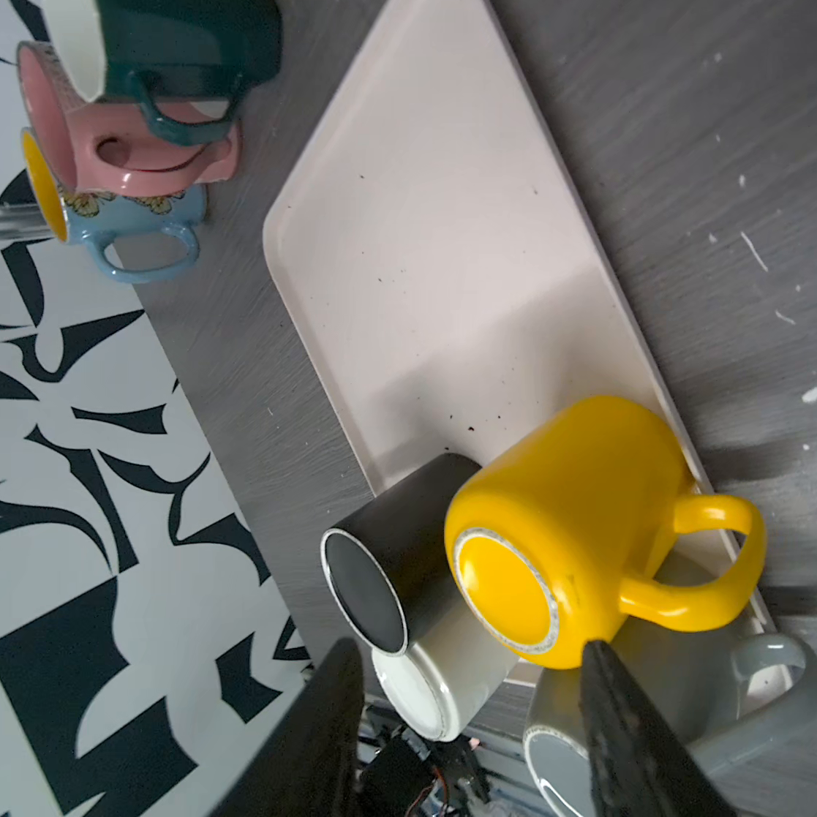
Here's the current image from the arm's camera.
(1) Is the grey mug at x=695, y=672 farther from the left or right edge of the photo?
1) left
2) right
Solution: 1)
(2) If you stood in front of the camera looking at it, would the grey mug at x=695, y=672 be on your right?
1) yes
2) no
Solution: 2)
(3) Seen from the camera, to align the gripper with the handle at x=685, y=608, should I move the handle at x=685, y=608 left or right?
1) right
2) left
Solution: 2)
